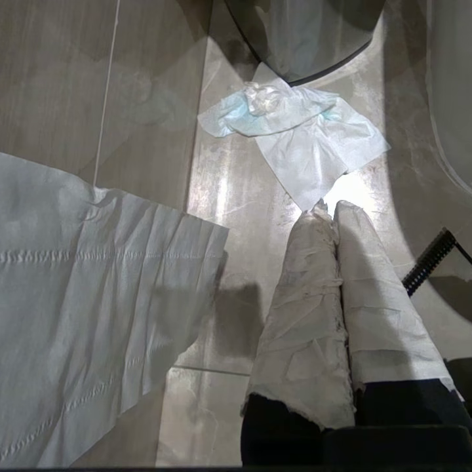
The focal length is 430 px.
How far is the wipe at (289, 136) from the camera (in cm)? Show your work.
True size ≈ 13.5 cm
Opposite edges: (268, 163), (326, 92)
Size in the image = sqrt((326 - 268)^2 + (163 - 92)^2) = 92 px
Depth = focal length * true size / size in the image = 430 * 13.5 / 92 = 63.1 cm
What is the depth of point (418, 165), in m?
0.64
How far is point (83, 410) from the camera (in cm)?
15.8
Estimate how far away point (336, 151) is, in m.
0.63
